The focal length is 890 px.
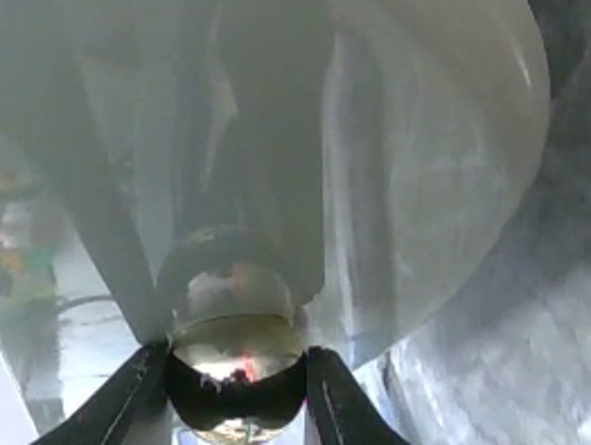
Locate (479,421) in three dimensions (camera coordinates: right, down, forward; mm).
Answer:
(40, 43, 192)

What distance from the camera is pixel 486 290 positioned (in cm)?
18.6

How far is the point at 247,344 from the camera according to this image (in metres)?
0.137

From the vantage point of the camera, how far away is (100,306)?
0.444ft

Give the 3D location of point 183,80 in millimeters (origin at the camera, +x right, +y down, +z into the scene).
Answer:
(-12, -15, 96)

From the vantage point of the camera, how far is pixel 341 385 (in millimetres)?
122

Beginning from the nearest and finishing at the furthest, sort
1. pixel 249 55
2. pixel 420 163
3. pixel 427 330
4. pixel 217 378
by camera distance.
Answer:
pixel 249 55
pixel 420 163
pixel 217 378
pixel 427 330

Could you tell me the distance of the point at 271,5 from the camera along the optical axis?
88 mm

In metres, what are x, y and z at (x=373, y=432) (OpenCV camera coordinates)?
(0.009, 0.024, 0.103)

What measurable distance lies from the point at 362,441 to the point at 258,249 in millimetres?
37

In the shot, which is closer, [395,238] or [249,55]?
[249,55]

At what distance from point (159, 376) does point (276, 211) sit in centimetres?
3.1

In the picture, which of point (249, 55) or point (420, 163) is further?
point (420, 163)

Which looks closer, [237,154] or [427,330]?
[237,154]

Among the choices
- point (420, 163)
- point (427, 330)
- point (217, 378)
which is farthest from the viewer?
point (427, 330)

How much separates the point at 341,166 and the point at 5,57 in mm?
43

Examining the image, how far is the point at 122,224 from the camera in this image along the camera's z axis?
11.7cm

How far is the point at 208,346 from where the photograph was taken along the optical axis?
0.450 feet

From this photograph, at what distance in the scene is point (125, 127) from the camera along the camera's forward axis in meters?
0.101

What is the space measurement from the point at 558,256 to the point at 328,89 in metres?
0.074

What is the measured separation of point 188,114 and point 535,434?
0.103m

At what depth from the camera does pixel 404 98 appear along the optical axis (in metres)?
0.103

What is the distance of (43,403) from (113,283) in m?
0.050
